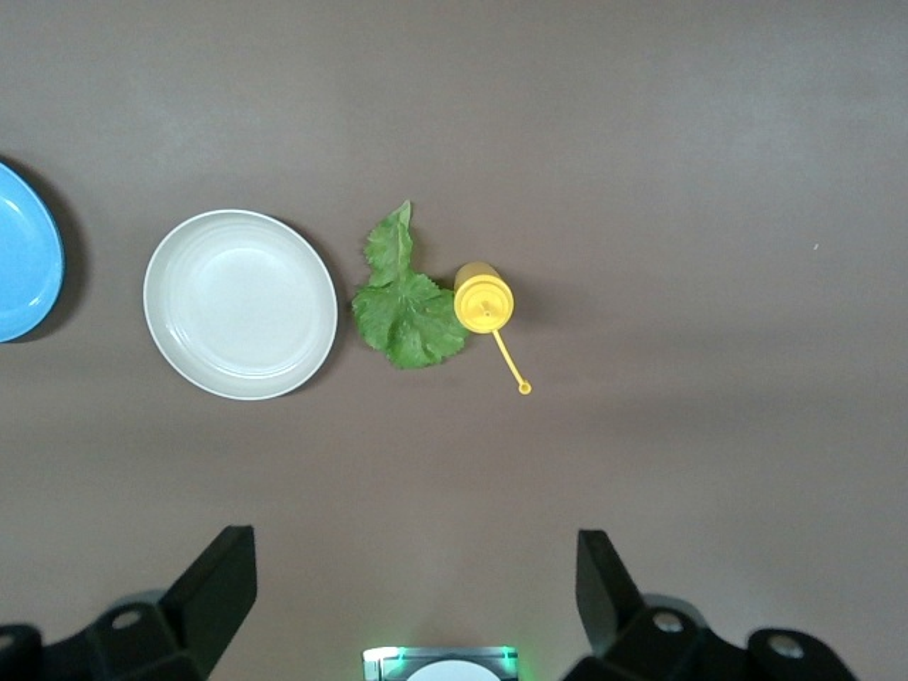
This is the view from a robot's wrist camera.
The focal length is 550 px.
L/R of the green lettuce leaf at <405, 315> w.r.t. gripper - Left.
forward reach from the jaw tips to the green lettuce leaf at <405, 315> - 0.413 m.
